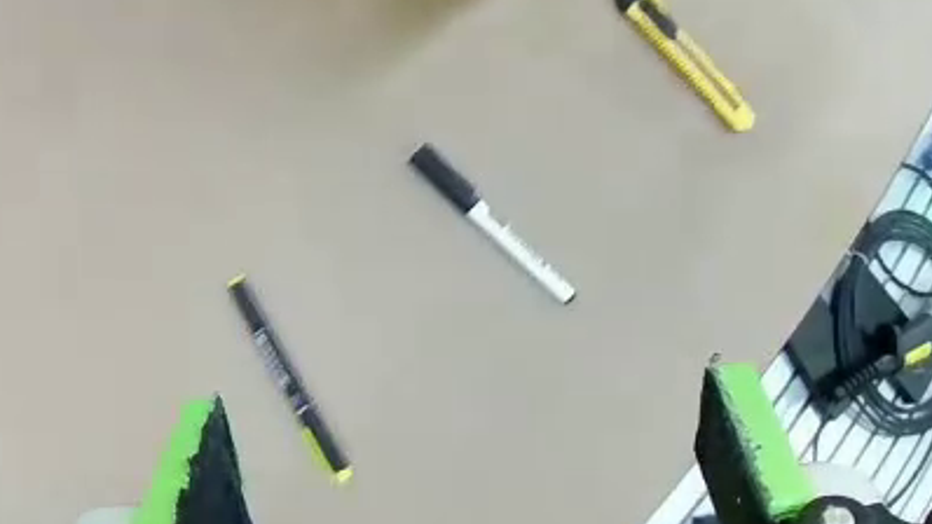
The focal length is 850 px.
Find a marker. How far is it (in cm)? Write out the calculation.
Location: (432, 167)
Endpoints: (416, 150), (568, 302)
Apparent size = √((568 - 416)² + (302 - 150)²) = 215 px
Actual size ≈ 13.8 cm
Distance = focal length · actual size / apparent size = 850 · 13.8 / 215 = 54.6 cm
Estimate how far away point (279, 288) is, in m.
0.497
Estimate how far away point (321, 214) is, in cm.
51.7
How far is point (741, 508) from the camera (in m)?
0.111
